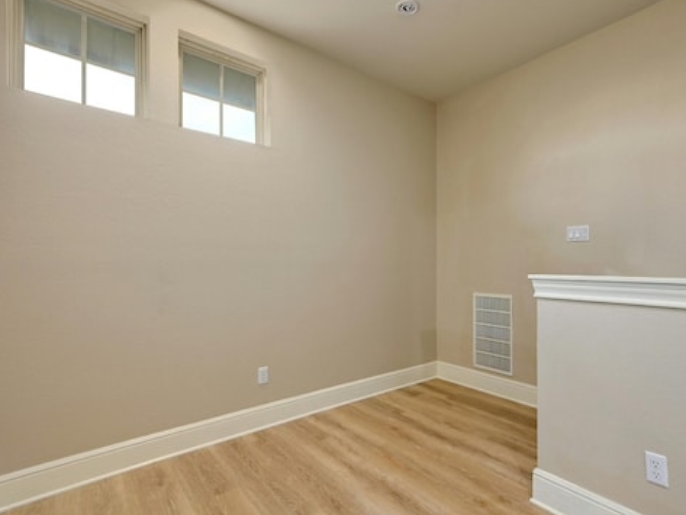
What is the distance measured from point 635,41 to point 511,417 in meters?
2.83

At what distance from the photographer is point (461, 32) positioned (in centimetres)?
258

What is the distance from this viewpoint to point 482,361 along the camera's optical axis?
10.4 feet

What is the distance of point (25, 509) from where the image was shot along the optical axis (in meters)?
1.88

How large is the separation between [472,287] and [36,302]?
10.1 feet

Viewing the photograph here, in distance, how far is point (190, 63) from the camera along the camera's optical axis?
2.58 meters

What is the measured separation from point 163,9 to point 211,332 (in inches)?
79.7

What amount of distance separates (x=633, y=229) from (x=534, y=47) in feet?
5.33

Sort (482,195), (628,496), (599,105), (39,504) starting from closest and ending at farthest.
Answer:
1. (628,496)
2. (39,504)
3. (599,105)
4. (482,195)

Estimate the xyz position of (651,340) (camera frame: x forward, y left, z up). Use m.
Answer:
(1.22, -1.21, -0.32)

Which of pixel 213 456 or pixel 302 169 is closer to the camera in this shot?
pixel 213 456

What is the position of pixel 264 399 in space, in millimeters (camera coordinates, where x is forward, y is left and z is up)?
(2634, 540, -1034)

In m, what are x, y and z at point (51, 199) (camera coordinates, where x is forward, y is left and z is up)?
(2.05, 1.47, 0.29)

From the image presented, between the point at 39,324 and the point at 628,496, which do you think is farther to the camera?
the point at 39,324

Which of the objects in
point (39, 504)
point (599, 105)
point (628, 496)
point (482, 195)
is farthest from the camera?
point (482, 195)

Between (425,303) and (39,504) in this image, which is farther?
(425,303)

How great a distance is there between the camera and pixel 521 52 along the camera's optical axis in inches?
109

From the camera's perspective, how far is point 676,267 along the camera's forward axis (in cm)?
200

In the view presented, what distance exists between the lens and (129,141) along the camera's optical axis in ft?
7.35

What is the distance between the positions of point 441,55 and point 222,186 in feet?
6.71

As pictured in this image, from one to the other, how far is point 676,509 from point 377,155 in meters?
3.01

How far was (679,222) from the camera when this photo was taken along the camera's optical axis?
2.00 metres

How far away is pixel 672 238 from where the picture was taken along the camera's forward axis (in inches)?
79.9
